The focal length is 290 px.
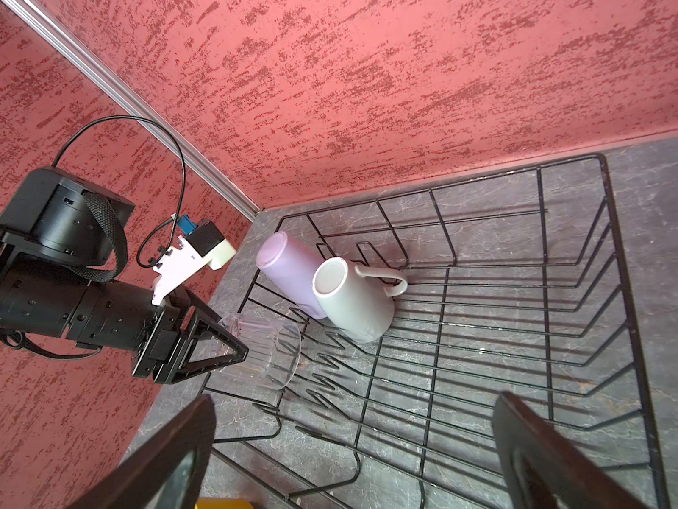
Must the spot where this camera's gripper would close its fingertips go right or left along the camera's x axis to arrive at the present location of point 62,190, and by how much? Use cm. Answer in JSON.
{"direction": "left", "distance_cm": 22.5}

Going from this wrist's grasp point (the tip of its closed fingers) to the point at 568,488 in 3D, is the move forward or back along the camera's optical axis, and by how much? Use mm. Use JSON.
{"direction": "back", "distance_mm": 33}

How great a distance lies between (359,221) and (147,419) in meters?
0.60

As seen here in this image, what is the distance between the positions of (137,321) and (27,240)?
3.87 inches

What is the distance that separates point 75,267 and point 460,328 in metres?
0.40

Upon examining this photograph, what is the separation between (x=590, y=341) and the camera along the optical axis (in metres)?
0.28

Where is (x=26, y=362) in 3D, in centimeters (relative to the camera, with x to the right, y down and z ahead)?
(-58.2, 18.7, 55.9)

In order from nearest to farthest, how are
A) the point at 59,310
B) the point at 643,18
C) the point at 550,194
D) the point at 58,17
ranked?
the point at 59,310, the point at 643,18, the point at 550,194, the point at 58,17

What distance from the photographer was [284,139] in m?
0.61

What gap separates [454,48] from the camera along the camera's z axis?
0.36 metres

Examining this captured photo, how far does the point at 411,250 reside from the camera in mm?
467

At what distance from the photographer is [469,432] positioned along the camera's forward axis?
11.76 inches

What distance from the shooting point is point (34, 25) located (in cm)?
55.5

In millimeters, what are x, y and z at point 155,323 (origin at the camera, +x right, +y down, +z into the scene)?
(-176, 61, 283)

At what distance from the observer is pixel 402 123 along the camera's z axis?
478 mm

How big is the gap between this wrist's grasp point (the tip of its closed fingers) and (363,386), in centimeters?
32.0

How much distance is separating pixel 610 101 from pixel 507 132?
119 mm

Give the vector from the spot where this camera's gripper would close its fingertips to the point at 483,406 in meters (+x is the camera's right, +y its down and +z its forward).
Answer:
(0.150, 0.101, 0.203)

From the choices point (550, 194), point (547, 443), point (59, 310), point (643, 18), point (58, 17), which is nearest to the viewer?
point (547, 443)

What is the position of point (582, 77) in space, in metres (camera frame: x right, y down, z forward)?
(0.303, -0.204, 0.337)

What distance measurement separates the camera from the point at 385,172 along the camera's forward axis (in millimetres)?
590

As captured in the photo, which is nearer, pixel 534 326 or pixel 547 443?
pixel 547 443

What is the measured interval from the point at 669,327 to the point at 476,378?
177mm

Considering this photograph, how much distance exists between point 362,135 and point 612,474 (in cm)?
51.4

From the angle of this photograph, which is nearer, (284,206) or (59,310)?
(59,310)

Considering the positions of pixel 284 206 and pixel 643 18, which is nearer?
pixel 643 18

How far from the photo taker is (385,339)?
1.340 feet
